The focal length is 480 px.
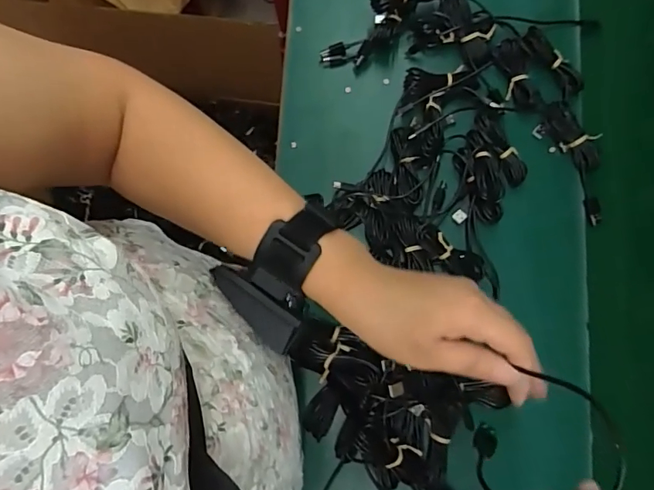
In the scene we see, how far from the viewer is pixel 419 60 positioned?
577 mm

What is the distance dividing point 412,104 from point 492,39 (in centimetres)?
13.0

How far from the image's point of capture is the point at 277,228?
0.933 ft

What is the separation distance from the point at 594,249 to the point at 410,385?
0.336m

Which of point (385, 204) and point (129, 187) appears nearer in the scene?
point (129, 187)

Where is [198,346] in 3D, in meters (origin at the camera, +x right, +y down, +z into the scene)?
(-0.082, 0.064, 0.305)

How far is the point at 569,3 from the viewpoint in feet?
1.861

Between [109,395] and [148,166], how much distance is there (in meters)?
0.160

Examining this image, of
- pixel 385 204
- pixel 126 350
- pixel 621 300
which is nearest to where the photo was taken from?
pixel 126 350

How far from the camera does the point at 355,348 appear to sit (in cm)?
49.6

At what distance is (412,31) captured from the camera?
579 mm

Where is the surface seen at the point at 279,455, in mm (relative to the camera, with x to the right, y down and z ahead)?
(-33, 144, 329)

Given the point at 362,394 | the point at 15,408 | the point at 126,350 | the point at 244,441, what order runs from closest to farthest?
the point at 15,408
the point at 126,350
the point at 244,441
the point at 362,394

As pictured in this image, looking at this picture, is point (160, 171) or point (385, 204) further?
point (385, 204)

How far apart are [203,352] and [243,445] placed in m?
0.062

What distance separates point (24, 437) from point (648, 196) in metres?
0.655

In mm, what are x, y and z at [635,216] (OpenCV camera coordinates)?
(377, -35, 588)

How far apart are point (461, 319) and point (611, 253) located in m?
0.437

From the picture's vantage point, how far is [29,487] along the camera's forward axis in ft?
0.472

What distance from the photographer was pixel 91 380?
15.3cm

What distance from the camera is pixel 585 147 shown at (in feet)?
1.739

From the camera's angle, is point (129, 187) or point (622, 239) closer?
point (129, 187)

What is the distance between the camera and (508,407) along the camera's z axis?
0.487 meters
